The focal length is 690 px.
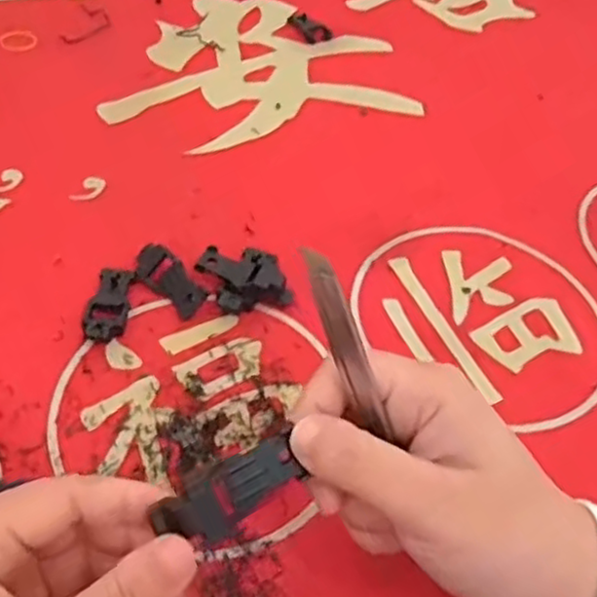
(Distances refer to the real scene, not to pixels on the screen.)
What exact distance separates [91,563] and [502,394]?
0.219 meters

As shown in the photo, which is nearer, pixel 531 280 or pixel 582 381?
pixel 582 381

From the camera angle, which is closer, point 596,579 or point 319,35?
point 596,579

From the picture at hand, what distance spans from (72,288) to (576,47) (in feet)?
1.694

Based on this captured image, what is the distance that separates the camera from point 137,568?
0.212 metres

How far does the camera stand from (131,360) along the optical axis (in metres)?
0.351

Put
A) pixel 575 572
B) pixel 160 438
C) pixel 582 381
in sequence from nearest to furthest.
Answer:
pixel 575 572
pixel 160 438
pixel 582 381

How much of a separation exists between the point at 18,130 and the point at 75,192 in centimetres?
8.3

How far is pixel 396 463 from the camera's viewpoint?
23.3 centimetres

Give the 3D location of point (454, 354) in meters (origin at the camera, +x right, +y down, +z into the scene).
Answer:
(0.082, 0.029, 0.381)

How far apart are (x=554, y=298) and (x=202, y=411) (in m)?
0.216

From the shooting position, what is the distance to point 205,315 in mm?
375

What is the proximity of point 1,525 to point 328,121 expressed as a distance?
38.6 cm

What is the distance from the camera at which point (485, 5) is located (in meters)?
0.680

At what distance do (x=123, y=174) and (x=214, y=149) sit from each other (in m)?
0.070

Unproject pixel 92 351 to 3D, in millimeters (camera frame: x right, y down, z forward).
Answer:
(-106, 27, 352)

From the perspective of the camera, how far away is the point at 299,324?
1.249 feet

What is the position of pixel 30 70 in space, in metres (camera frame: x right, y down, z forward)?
(-0.212, -0.180, 0.516)

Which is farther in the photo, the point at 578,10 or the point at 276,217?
the point at 578,10

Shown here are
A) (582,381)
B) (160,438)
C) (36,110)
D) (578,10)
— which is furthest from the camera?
(578,10)

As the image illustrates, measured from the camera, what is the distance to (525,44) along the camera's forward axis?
0.634m

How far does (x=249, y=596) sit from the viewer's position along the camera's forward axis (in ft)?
0.940

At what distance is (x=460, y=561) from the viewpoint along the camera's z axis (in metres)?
0.227
